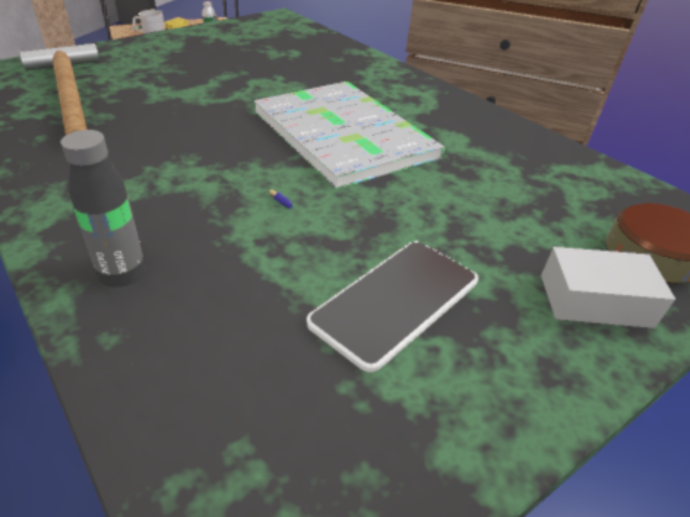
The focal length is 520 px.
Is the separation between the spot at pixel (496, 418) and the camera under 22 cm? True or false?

false

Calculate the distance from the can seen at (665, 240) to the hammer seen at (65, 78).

About 75.0 cm.

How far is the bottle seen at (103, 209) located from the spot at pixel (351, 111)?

Somewhere around 39.6 cm.

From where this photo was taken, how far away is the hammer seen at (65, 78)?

Maybe 71.2 cm.

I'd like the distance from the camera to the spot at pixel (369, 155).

Estimated at 61.3 cm.

